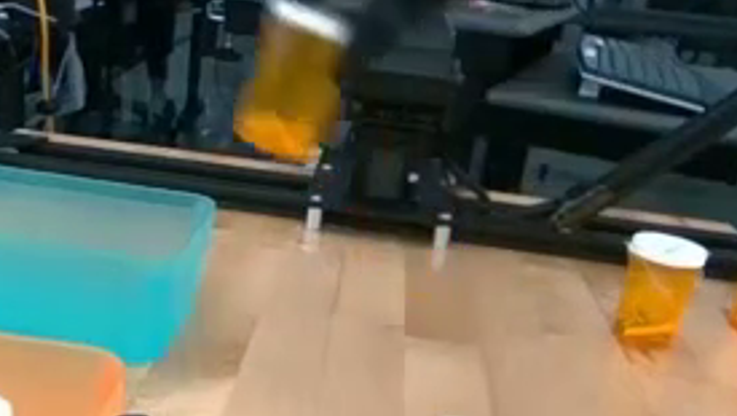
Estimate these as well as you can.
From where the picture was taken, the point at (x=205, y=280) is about 59.4 cm away.
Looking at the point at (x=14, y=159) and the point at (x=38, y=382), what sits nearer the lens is the point at (x=38, y=382).
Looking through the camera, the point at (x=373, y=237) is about 74.0 cm away.
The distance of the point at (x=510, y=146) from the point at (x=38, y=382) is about 88.8 cm.
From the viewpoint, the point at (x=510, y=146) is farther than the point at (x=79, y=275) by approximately 71.2 cm.
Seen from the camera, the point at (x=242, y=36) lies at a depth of 125.3 cm.
